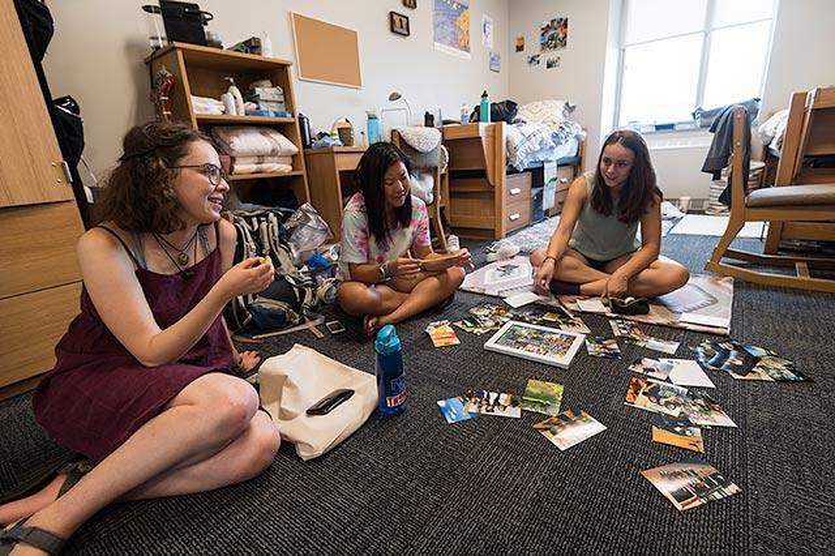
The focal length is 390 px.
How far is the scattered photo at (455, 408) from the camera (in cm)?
107.3
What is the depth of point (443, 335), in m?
1.503
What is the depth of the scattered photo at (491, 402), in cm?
109.1
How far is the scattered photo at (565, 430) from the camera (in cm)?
98.1
